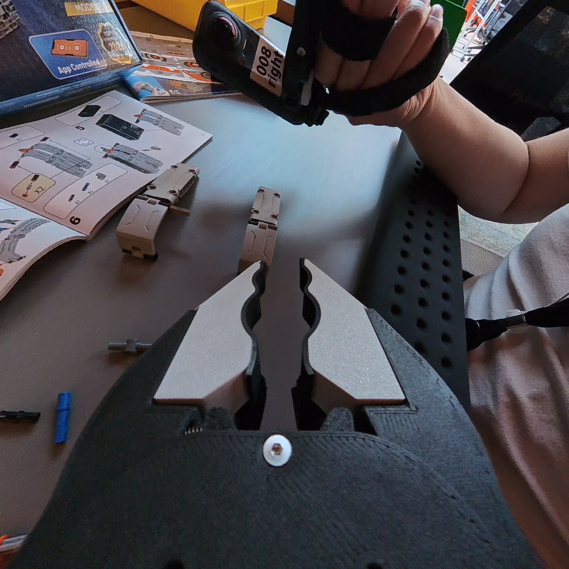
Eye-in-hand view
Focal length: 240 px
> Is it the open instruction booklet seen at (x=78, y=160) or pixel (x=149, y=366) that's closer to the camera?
pixel (x=149, y=366)
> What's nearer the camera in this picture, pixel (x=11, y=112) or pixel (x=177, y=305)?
pixel (x=177, y=305)
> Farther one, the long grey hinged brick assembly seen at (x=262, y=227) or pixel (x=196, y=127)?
pixel (x=196, y=127)
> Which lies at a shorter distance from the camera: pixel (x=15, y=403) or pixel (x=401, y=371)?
pixel (x=401, y=371)
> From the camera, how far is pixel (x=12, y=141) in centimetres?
approx. 19.8 centimeters
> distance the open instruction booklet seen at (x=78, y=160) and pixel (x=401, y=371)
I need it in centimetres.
approx. 28.5 centimeters
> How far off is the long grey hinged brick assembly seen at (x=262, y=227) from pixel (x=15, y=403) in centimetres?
approx. 17.8 centimeters
